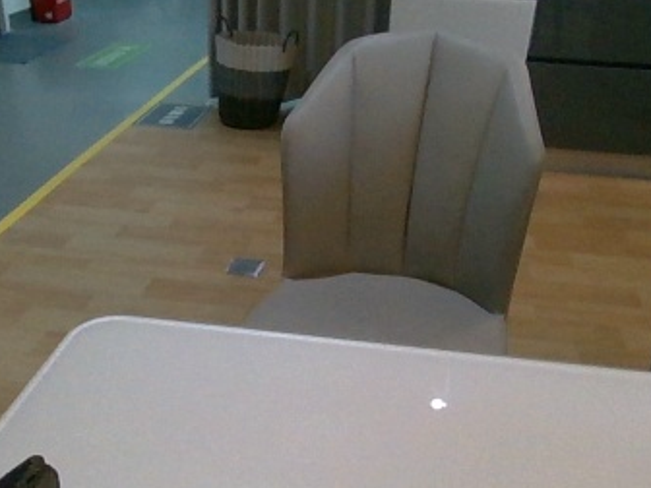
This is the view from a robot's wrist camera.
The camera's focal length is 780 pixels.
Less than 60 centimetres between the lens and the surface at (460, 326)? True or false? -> false
